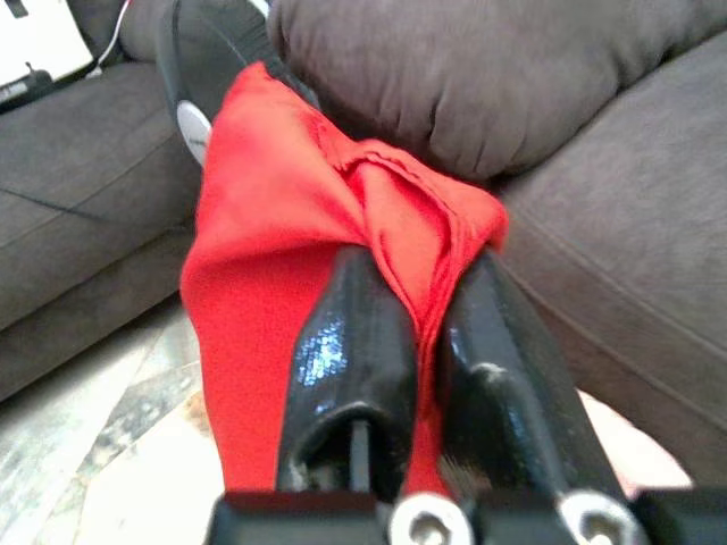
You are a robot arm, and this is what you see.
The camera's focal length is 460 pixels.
Please compute the straight-line distance between the red cloth at (426, 244) and the spot at pixel (48, 231). Report lengths in centimeters. Answer in JSON. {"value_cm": 79.4}
Tell me how far into the scene the spot at pixel (519, 259) sits, measured from the camera. Report lengths in centimeters. Answer in JSON. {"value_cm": 27.4}
Find the distance between the red cloth at (426, 244) and the camera. Report lengths in centimeters. Answer in JSON. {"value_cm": 6.8}
How much distance separates the camera from the spot at pixel (161, 404) in centimeters? Answer in JSON. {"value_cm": 87.3}
